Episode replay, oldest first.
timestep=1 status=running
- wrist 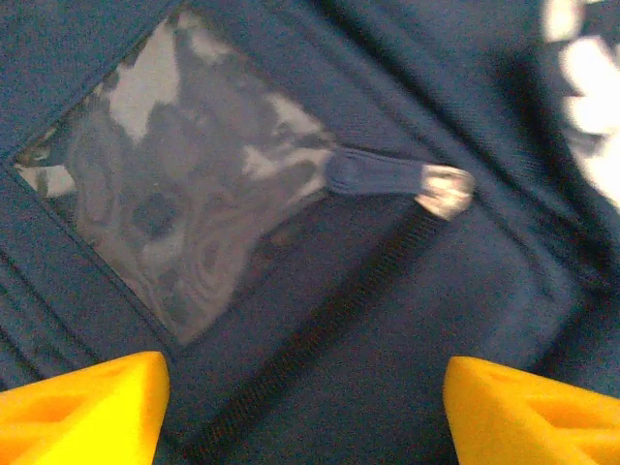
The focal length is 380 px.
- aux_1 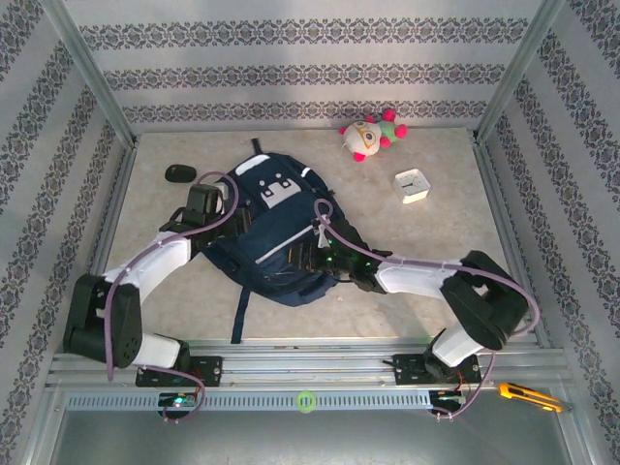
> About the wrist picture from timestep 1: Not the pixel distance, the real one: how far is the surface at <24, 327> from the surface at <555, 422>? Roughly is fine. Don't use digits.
Nineteen centimetres.
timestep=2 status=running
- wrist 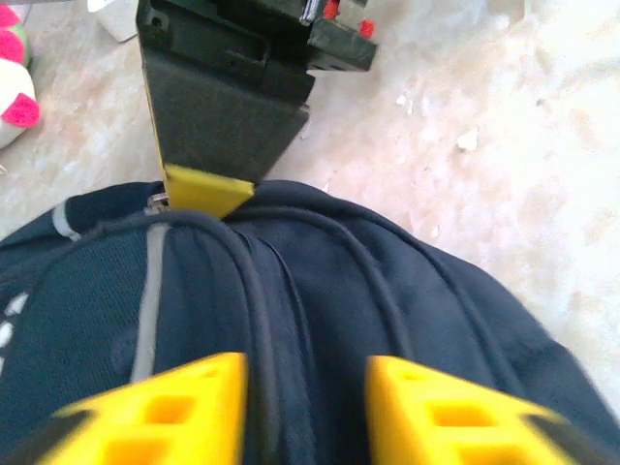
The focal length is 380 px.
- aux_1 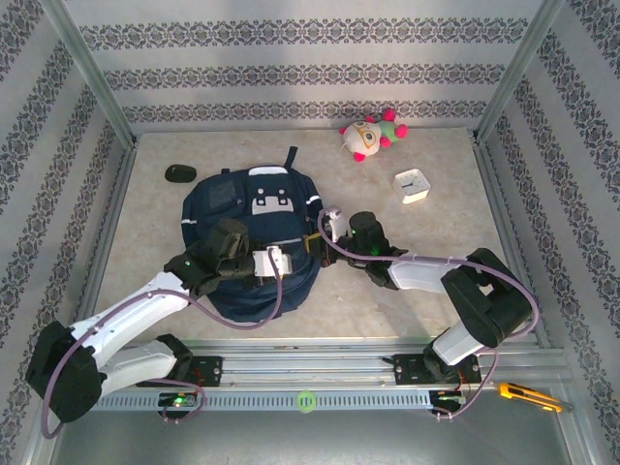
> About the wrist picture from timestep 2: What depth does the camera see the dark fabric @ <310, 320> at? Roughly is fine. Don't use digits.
Thirteen centimetres.
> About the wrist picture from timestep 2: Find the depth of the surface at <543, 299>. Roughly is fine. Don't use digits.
Nineteen centimetres.
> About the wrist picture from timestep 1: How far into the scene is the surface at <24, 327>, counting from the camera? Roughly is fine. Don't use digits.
Sixteen centimetres.
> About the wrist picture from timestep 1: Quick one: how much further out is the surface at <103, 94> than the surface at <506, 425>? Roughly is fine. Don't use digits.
Thirteen centimetres.
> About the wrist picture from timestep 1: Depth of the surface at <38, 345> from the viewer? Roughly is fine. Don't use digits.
Sixteen centimetres.
